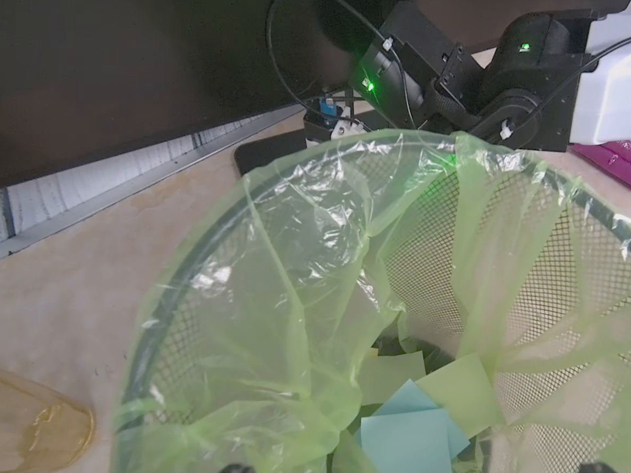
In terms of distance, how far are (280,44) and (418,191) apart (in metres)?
0.17

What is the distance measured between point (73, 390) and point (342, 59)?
15.04 inches

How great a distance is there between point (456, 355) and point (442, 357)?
0.04 meters

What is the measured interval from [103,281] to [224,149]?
0.654 feet

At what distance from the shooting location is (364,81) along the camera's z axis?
27.7cm

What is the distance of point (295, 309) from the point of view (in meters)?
0.18

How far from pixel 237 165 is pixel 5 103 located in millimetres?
238

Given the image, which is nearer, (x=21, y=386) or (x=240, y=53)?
(x=240, y=53)

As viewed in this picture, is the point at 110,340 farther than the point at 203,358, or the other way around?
the point at 110,340

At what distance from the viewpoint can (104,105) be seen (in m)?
0.29

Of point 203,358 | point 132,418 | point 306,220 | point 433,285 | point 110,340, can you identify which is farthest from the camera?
point 110,340

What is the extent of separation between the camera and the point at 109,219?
1.598 ft

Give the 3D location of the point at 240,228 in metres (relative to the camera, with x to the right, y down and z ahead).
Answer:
(-0.030, -0.002, 0.166)

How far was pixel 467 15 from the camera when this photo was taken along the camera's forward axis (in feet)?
1.00

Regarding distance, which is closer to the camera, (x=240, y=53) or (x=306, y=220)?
(x=306, y=220)

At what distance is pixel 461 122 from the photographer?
24.3 centimetres

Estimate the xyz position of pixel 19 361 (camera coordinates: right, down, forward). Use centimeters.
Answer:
(-27.6, 11.6, 41.9)

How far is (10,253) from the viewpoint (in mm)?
479

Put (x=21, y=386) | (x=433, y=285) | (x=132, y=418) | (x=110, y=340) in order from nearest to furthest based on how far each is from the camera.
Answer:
(x=132, y=418) < (x=433, y=285) < (x=21, y=386) < (x=110, y=340)

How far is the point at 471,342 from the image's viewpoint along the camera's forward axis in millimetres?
263

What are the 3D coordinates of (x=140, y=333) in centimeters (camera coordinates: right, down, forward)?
(-6.0, 3.4, 14.6)

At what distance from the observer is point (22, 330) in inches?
17.07

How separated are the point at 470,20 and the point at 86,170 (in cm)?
46.6
